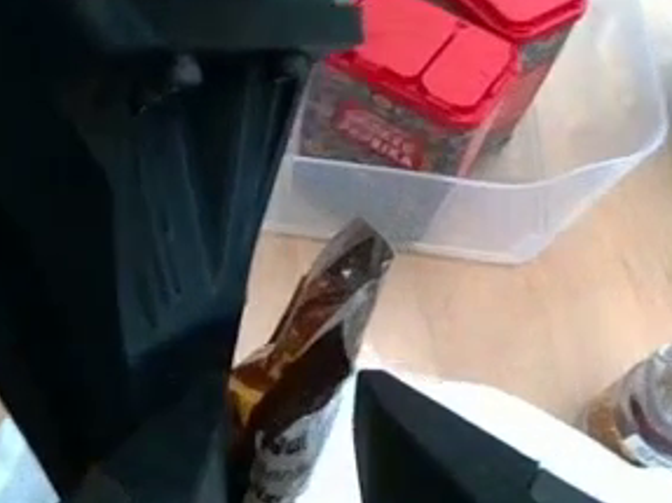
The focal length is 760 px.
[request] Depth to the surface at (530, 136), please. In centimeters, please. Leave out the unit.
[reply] 38.1
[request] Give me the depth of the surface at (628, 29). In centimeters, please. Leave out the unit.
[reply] 32.0
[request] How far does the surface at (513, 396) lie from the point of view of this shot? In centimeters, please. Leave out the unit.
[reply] 31.1
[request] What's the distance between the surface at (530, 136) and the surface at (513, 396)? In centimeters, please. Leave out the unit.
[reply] 13.3
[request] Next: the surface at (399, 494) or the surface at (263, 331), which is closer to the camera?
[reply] surface at (399, 494)
